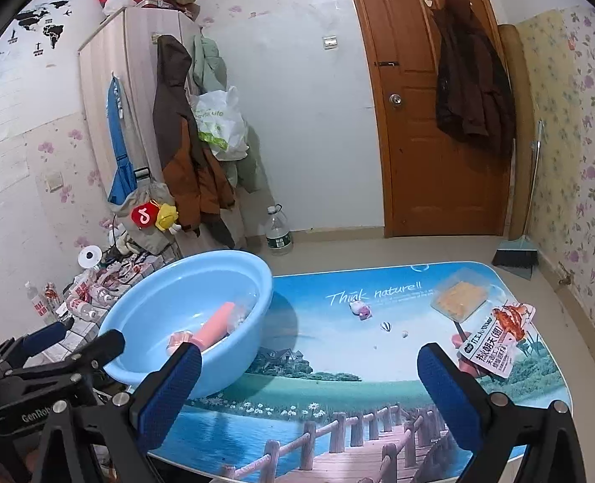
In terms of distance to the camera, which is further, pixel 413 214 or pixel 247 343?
pixel 413 214

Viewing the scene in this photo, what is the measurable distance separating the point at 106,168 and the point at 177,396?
4.836ft

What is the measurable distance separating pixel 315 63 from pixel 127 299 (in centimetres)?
154.3

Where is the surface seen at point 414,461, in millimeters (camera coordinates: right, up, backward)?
(105, -197, -150)

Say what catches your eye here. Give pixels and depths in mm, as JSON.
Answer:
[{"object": "red-and-white crab-print snack packet", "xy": [497, 340], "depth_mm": 237}, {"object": "basin", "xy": [241, 274], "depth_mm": 377}, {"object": "small pink-and-white trinket", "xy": [360, 308], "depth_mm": 346}]

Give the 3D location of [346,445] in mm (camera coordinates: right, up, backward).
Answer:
(45, -194, -184)

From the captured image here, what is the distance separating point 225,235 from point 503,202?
1882mm

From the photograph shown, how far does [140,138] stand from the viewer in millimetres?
938

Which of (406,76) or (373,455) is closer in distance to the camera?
(373,455)

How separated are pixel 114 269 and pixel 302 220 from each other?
125.5 cm

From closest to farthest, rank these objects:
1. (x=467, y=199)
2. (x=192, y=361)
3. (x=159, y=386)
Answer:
(x=159, y=386) → (x=192, y=361) → (x=467, y=199)

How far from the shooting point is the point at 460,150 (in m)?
1.299

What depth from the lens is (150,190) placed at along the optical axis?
0.992 meters

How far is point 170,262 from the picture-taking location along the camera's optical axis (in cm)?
112.9

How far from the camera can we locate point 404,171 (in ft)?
4.835

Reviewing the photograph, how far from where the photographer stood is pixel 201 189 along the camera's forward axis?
44.81 inches

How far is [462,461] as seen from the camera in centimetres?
13.0

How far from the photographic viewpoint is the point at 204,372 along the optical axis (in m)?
0.199
